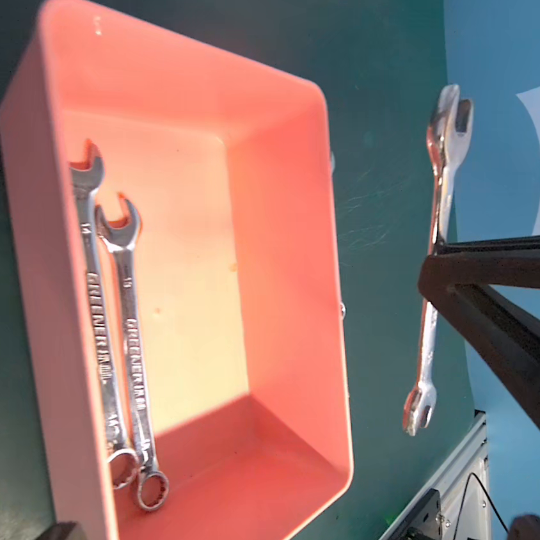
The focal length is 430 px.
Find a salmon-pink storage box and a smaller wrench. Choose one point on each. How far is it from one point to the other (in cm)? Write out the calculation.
Salmon-pink storage box: at (206, 130), depth ≈ 28.1 cm
Smaller wrench: at (87, 178), depth ≈ 22.1 cm
Gap across the image ≈ 6.3 cm
Depth gap = 28.1 - 22.1 = 6.0 cm
Straight-line distance = sqrt(gap across the image^2 + depth gap^2) = sqrt(6.3^2 + 6.0^2) = 8.7 cm
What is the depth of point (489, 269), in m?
0.160
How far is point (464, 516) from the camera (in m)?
0.624
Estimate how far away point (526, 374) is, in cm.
15.3
